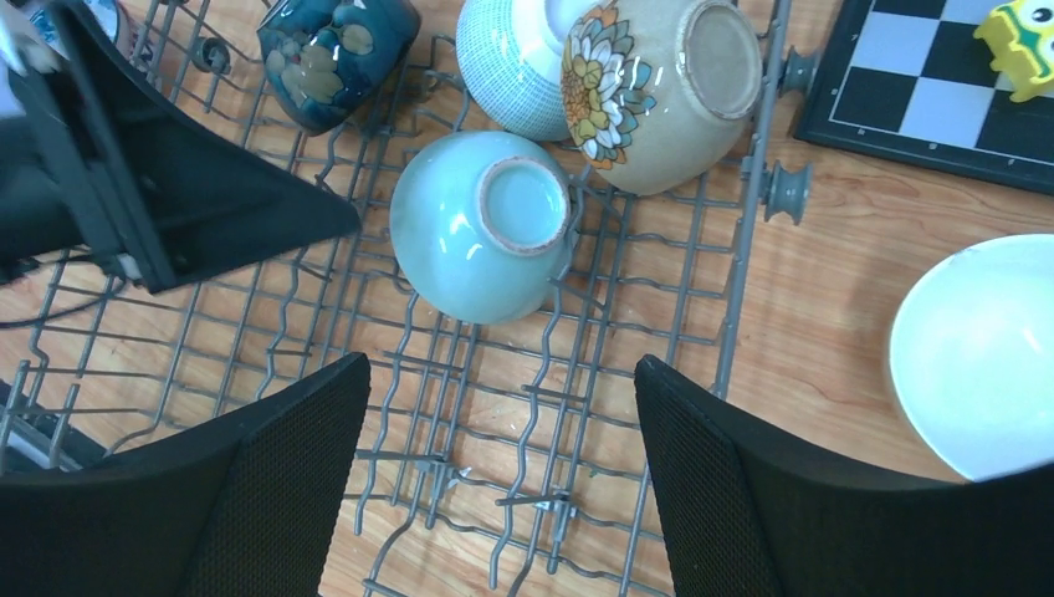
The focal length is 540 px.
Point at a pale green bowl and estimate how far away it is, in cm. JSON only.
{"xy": [479, 243], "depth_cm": 27.7}
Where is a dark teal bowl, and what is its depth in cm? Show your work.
Pixel: (336, 50)
Edge pixels: (265, 67), (395, 67)
Size in pixels = 395 - 265 = 130 px
Real size ≈ 8.6 cm
Depth = focal length · real size / size in pixels = 540 · 8.6 / 130 = 35.7 cm
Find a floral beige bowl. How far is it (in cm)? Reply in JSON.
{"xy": [659, 87], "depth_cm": 25.4}
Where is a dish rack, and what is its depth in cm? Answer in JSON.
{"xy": [743, 268], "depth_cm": 23.5}
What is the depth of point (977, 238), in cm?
29.2
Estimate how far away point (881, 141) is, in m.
0.30
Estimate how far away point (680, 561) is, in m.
0.11
